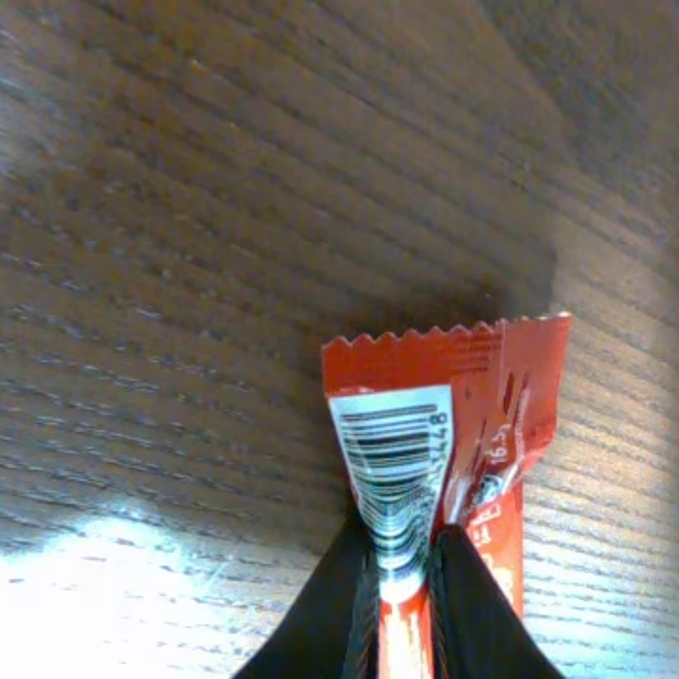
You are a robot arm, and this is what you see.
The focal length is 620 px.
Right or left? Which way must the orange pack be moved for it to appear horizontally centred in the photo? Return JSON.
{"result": "left"}

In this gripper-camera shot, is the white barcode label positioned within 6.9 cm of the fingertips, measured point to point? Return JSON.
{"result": true}

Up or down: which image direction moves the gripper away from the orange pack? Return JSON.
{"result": "down"}

